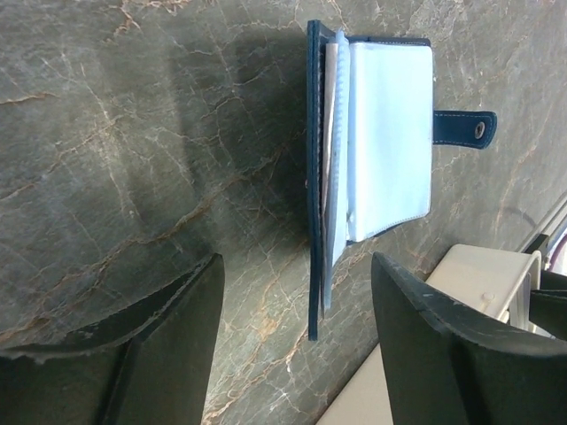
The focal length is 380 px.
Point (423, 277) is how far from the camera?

11 inches

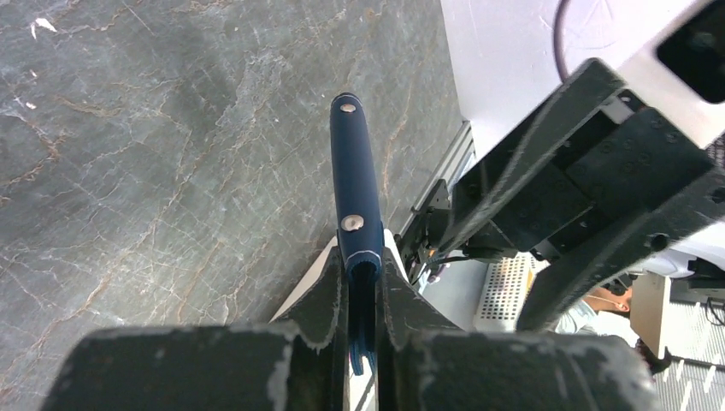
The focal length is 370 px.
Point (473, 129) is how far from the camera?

31 inches

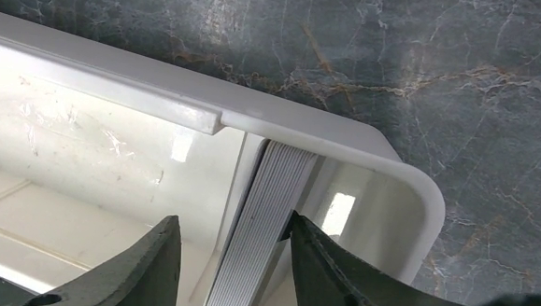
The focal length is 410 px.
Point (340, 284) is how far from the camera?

3 inches

